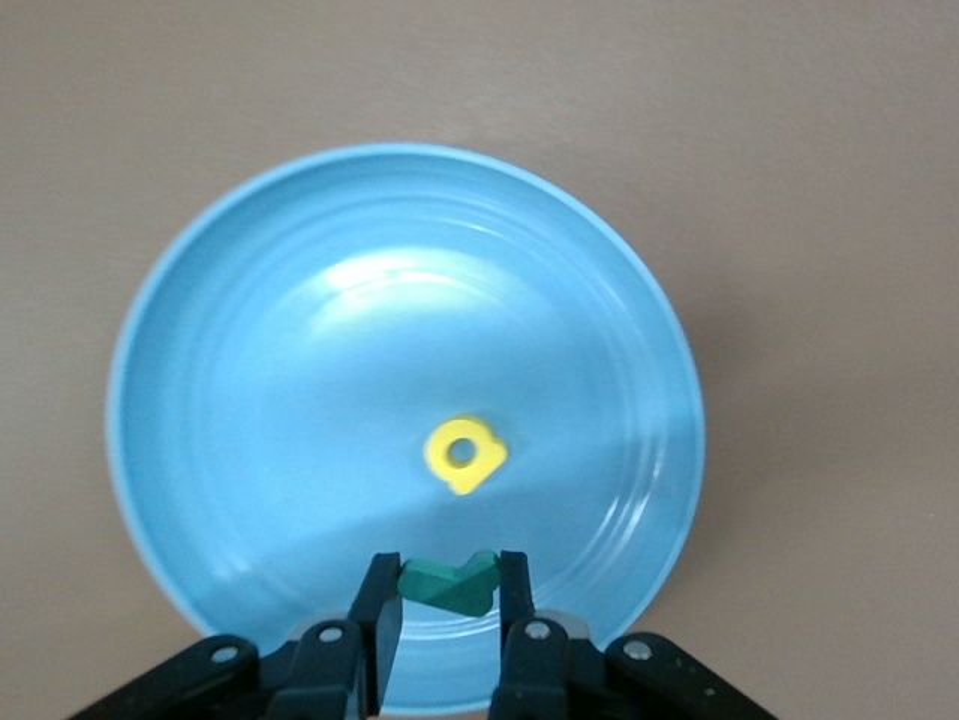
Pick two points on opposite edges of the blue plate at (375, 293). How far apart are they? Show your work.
Physical size ≈ 19.3 cm
Edges: (109, 401), (699, 390)
Apparent size = √((699 - 109)² + (401 - 390)²) = 590 px
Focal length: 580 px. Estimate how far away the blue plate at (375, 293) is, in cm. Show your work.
Distance = focal length × physical size / apparent size = 580 × 19.3 / 590 = 19.0 cm
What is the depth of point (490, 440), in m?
0.20
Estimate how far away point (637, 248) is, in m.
0.20
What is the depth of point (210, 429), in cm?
20.8
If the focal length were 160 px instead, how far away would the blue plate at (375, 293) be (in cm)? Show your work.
Distance = focal length × physical size / apparent size = 160 × 19.3 / 590 = 5.2 cm
